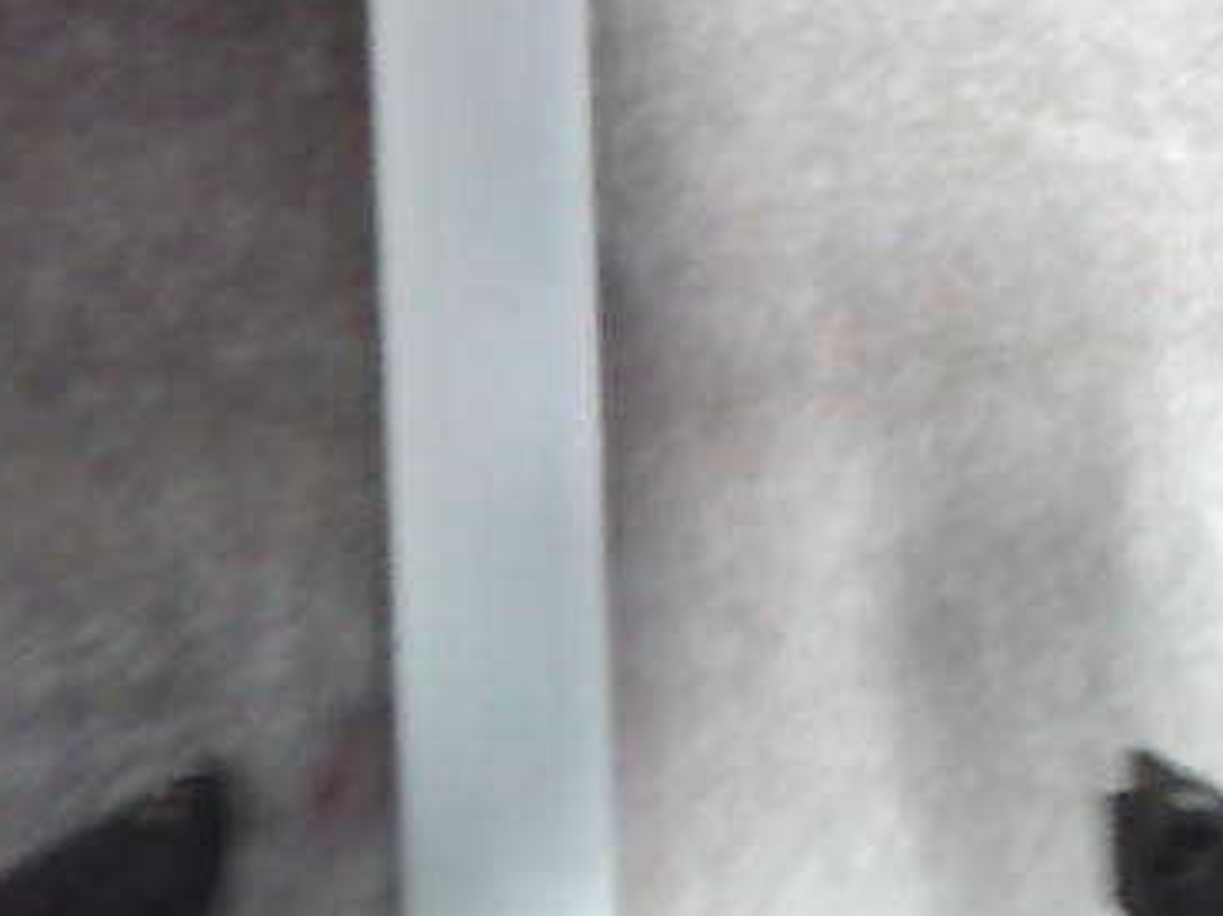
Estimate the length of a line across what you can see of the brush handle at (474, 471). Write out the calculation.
Physical span ≈ 1.9 cm
Opposite edges: (388, 474), (602, 468)
Apparent span = √((602 − 388)² + (474 − 468)²) = 214 px
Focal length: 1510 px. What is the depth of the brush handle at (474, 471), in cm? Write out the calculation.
Distance from the camera = focal length × physical span / apparent span = 1510 × 1.9 / 214 = 13.4 cm
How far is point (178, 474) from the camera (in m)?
0.136
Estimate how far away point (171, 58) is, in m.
0.139
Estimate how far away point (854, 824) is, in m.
0.154
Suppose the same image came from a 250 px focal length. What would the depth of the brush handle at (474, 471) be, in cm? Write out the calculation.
Distance from the camera = focal length × physical span / apparent span = 250 × 1.9 / 214 = 2.2 cm
